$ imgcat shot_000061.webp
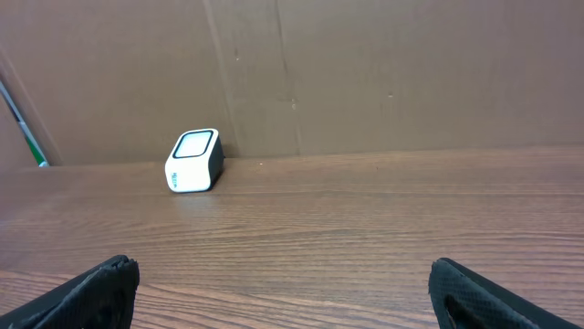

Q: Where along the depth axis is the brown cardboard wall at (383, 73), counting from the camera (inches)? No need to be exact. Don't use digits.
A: Twenty-two inches
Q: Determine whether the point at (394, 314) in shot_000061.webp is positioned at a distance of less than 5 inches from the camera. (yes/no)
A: No
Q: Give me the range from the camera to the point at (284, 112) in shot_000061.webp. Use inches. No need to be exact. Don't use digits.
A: Twenty-five inches
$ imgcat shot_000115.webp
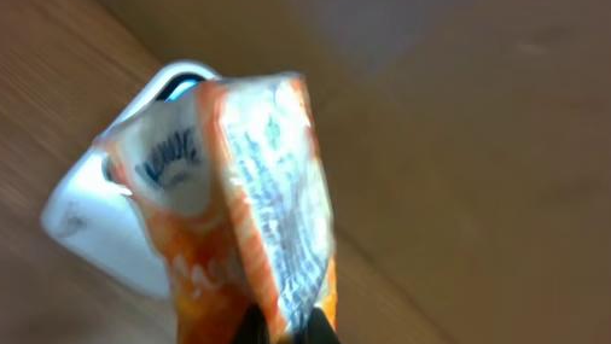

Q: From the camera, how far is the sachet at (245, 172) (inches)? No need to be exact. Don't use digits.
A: Three inches
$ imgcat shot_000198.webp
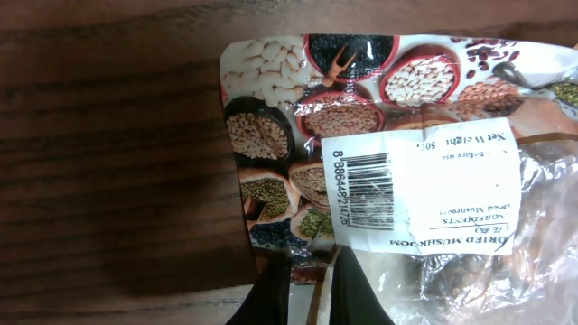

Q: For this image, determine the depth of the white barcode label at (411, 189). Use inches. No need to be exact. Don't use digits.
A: Three inches
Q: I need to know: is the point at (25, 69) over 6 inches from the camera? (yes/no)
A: No
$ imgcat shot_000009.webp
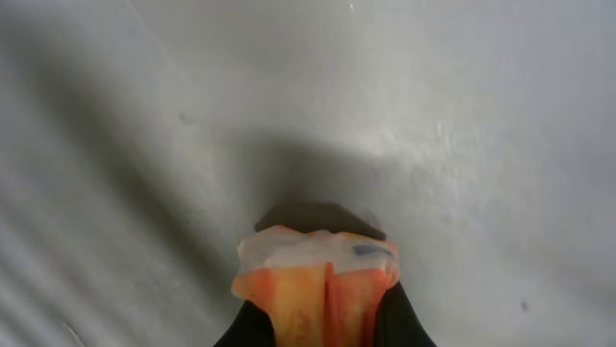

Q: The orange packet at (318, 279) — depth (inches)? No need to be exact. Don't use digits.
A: Three inches
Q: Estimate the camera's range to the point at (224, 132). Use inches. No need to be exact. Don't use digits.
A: Four inches
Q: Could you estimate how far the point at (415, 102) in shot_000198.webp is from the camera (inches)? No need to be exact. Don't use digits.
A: Three inches
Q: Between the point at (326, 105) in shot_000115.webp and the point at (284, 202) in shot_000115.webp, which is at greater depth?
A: The point at (326, 105) in shot_000115.webp
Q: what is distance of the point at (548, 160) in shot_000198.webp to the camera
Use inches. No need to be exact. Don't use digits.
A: Four inches
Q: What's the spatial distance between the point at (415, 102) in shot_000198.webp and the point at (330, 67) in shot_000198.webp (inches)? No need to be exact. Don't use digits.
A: One inch
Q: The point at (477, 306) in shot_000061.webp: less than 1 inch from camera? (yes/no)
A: No
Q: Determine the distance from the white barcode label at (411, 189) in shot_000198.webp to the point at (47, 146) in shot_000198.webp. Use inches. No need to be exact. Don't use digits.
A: Four inches
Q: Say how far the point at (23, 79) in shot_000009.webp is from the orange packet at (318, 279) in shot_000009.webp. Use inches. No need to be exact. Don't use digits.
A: Four inches
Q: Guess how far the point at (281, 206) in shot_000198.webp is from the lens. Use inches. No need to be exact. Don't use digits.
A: Three inches
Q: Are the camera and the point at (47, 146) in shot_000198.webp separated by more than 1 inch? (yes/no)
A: Yes
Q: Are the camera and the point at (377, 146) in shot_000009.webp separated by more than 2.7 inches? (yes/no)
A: Yes
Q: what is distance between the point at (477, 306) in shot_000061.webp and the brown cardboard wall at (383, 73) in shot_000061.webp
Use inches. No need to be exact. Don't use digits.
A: Twenty-one inches
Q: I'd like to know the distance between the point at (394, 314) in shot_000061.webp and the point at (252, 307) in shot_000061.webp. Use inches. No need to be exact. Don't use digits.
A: Six inches
